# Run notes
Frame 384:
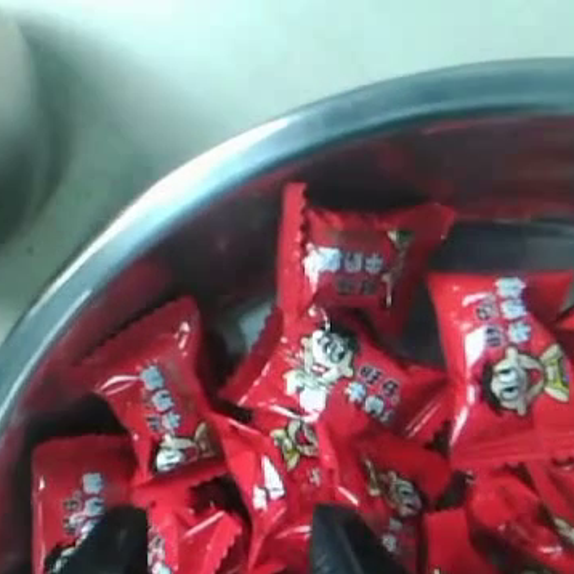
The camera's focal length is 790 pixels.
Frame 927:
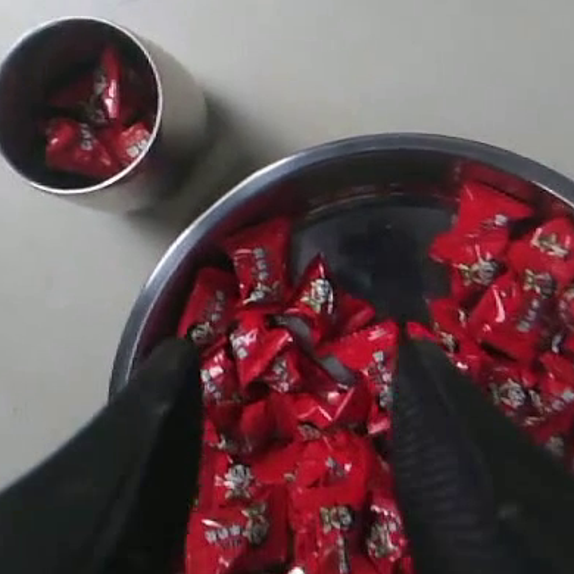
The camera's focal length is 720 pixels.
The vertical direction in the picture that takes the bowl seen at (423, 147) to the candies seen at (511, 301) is down.
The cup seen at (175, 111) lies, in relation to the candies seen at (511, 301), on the left side of it in the image.
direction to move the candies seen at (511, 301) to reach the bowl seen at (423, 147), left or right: left
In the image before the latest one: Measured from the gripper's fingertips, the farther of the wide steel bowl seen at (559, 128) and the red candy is the wide steel bowl.
